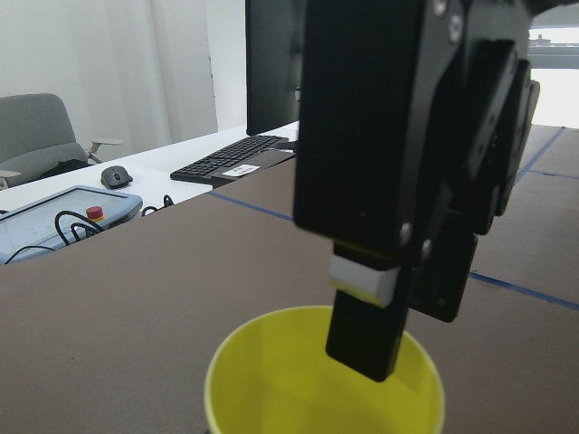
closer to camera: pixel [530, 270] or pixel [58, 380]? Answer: pixel [58, 380]
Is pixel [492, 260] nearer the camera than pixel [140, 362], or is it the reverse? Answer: pixel [140, 362]
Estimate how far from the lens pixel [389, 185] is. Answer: 9.2 centimetres
